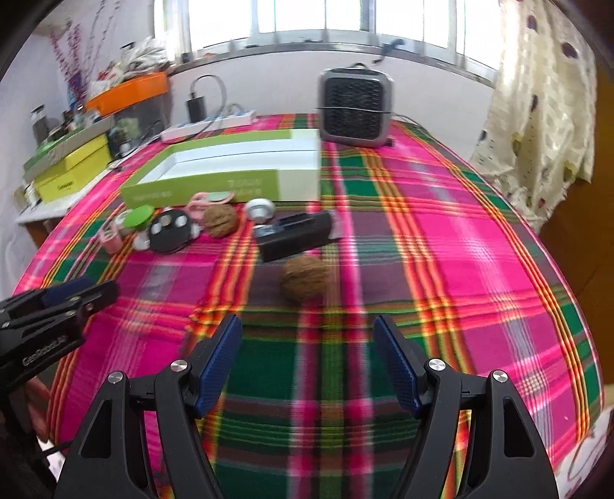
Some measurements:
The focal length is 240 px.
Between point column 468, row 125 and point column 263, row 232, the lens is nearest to point column 263, row 232.
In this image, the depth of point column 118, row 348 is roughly 117 mm.
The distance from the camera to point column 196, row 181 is 208 mm.
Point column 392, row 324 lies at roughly 99 mm from the camera.
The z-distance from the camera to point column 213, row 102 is 582 mm.
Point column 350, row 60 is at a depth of 466 mm.
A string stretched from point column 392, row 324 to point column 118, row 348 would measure 173 mm.
